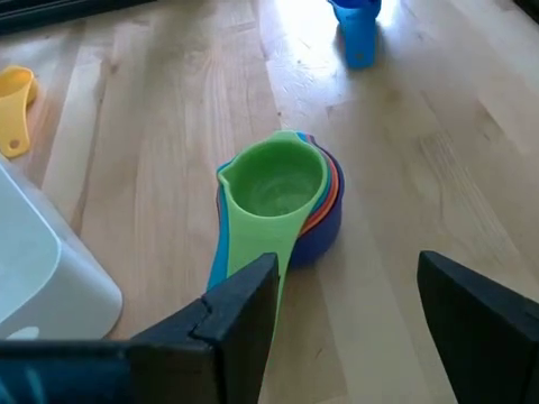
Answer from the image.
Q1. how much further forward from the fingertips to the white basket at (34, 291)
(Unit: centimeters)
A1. 6.4 centimeters

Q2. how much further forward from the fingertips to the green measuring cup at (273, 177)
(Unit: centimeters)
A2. 14.7 centimeters

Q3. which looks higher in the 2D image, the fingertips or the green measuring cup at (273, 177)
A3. The green measuring cup at (273, 177)

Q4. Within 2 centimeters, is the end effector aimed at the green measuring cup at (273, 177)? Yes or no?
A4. No

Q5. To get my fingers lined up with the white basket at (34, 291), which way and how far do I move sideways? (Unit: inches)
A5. 6.1 inches to the left

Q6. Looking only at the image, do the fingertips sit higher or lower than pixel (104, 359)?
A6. Higher

